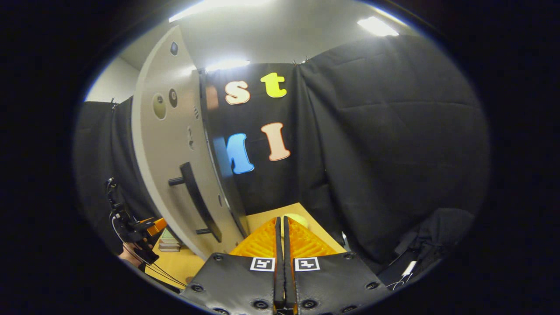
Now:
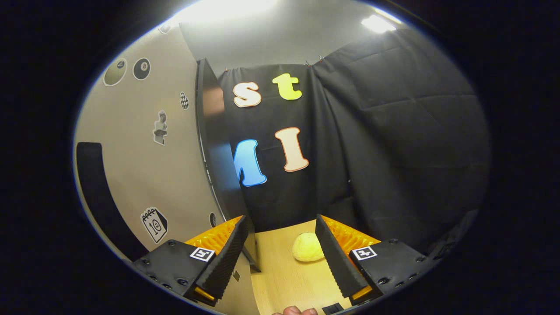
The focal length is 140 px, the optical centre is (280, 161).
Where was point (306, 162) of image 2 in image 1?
[288, 152]
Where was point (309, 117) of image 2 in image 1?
[292, 113]
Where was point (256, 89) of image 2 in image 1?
[245, 87]
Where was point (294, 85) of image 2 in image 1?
[280, 83]
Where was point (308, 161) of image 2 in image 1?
[290, 152]
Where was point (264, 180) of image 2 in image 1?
[252, 168]
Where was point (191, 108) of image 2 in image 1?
[200, 117]
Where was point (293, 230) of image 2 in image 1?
[277, 212]
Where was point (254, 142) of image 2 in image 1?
[243, 136]
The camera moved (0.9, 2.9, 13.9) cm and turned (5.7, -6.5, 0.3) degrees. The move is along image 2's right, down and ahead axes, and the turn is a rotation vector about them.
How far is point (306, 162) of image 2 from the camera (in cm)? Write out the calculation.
Match in image 1: (288, 152)
Lens distortion: small
With the camera's turn undone = (288, 152) rotated by (-5.7, 6.5, -0.3) degrees = (304, 166)
Shift in y = 166 - 162 = 4 px, too small to triangulate
Estimated depth ~ 93.6 cm
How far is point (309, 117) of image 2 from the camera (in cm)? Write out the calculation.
Match in image 1: (292, 113)
Lens distortion: too large to triangulate
Estimated depth ~ 94.4 cm
